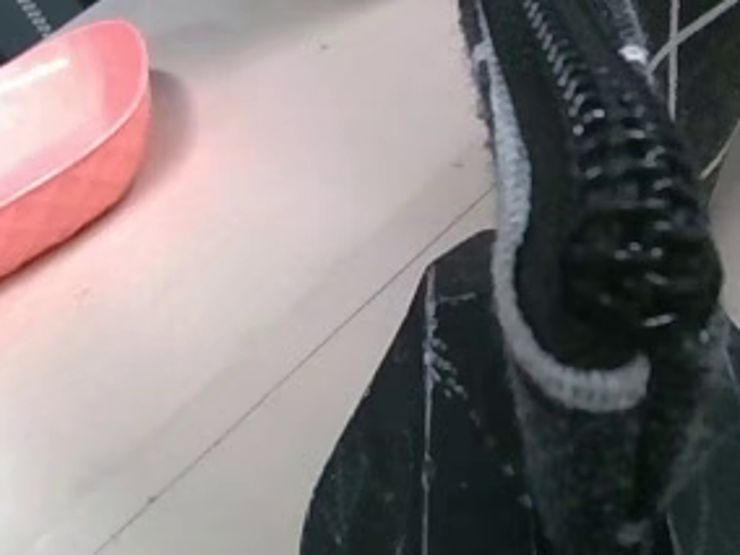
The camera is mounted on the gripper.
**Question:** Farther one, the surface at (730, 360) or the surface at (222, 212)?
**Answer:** In this photo, of the surface at (730, 360) and the surface at (222, 212), the more distant one is the surface at (222, 212).

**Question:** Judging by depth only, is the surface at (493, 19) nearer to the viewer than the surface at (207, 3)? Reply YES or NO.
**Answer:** YES

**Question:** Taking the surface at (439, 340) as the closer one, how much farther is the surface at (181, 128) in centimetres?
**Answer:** In this image, the surface at (181, 128) is behind the surface at (439, 340) by roughly 32.4 centimeters.

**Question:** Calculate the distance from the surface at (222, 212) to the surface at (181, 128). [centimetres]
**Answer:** The distance from the surface at (222, 212) to the surface at (181, 128) is 8.6 centimeters.

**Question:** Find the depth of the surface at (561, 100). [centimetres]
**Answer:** The surface at (561, 100) appears at a camera distance of 6.1 centimeters.

